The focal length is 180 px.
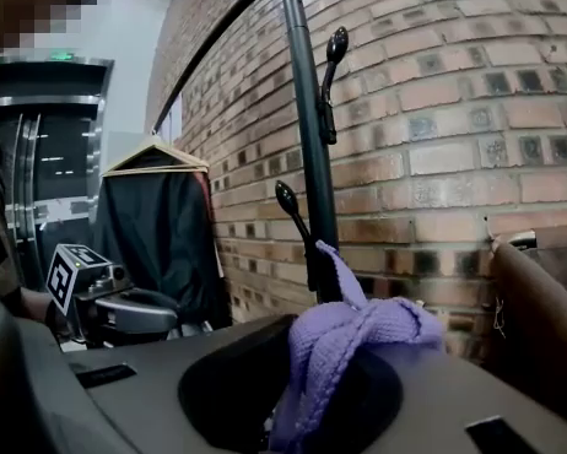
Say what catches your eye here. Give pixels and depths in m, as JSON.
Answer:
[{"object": "dark coat", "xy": [158, 230], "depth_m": 0.663}, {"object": "coat rack", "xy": [306, 125], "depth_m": 0.148}]

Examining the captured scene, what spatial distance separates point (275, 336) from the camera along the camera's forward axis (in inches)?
3.45

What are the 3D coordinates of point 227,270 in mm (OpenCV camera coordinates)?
(-237, 184, 767)

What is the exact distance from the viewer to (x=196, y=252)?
2.294 ft

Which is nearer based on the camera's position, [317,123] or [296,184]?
[317,123]

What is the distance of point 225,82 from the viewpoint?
617mm

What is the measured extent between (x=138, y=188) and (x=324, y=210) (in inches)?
31.42

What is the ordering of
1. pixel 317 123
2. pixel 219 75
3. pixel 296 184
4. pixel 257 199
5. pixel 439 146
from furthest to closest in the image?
pixel 219 75
pixel 257 199
pixel 296 184
pixel 439 146
pixel 317 123

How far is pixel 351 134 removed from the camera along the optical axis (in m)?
0.34

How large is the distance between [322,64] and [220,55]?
1.965 feet

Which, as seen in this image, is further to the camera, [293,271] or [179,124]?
[179,124]

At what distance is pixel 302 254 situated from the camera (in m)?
0.48

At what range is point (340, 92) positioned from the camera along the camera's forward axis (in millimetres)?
338

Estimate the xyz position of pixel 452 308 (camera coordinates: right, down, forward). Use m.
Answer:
(0.311, 0.158, 0.252)

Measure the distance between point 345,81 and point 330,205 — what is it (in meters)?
0.36

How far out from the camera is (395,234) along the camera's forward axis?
314 mm

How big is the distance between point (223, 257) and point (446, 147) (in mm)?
794

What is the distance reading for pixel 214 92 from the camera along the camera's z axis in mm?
678
